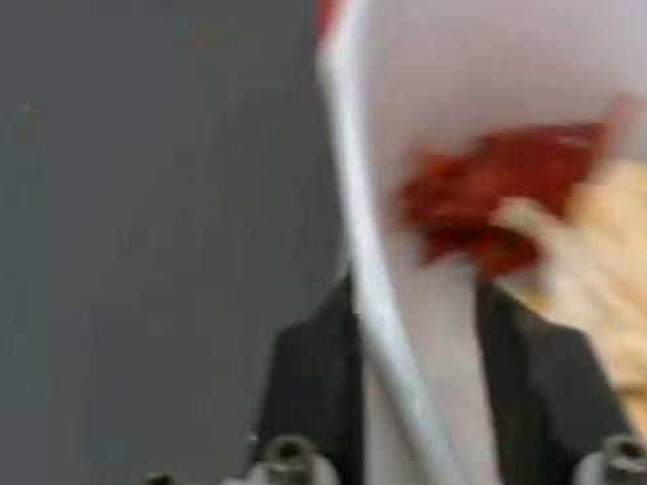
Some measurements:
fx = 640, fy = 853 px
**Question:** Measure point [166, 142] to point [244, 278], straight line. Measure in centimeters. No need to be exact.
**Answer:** 5 centimeters.

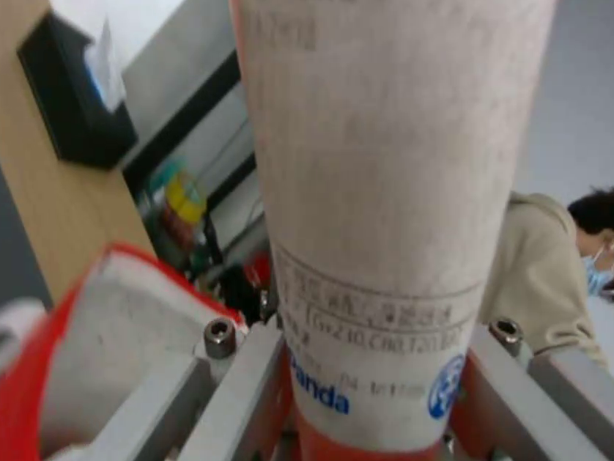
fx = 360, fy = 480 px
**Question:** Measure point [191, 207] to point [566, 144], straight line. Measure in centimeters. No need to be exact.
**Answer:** 240 centimeters.

